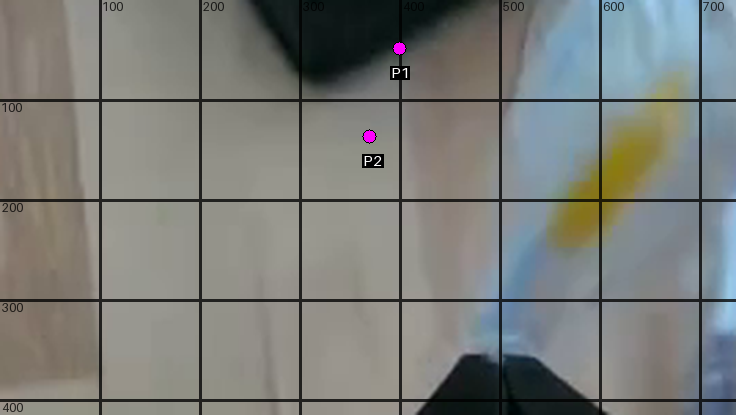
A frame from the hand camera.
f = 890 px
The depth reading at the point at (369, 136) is 24.1 cm.
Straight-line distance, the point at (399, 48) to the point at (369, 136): 2.6 cm.
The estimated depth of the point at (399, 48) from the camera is 24.4 cm.
